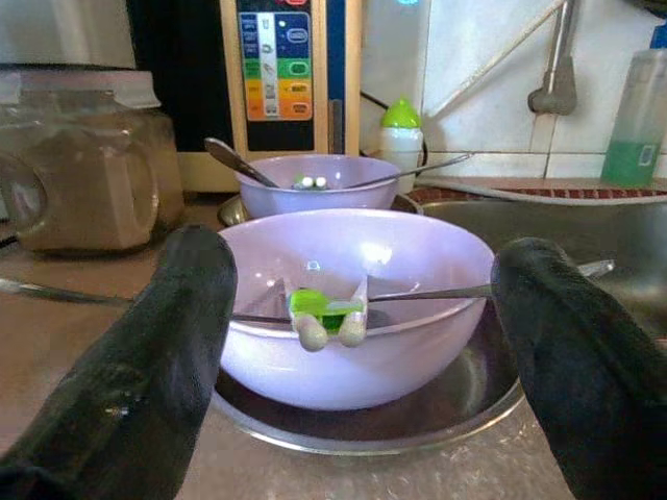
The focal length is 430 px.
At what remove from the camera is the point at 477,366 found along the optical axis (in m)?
0.23

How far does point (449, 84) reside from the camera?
0.58 meters

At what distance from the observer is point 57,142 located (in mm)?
312

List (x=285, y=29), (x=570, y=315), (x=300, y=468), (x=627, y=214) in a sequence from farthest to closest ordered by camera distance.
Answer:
(x=627, y=214), (x=285, y=29), (x=300, y=468), (x=570, y=315)

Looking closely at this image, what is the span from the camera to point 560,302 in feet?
0.25

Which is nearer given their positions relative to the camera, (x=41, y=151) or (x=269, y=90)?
(x=41, y=151)

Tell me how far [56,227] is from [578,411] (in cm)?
38.1

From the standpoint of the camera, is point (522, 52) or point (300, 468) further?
point (522, 52)

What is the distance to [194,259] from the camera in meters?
0.09

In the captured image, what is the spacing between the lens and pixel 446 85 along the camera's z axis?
1.917ft

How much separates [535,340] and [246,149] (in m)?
0.41

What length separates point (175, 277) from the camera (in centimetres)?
8.1

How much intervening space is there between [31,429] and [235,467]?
138mm

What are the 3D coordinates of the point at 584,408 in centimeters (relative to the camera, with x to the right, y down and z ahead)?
(4.1, 2.6, 6.8)

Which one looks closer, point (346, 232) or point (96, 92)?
point (346, 232)

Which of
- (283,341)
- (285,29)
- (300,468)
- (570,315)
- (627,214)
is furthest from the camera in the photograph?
(627,214)

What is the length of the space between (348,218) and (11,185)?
26.9 centimetres

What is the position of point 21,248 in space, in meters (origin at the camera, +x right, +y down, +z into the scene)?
(-0.285, -0.002, 0.377)

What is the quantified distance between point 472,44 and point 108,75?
0.46m

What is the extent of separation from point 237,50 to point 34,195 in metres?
0.23

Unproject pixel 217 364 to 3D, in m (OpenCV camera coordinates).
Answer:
(-0.025, 0.024, 0.087)

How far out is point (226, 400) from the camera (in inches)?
7.67

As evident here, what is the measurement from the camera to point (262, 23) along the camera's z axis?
406 mm
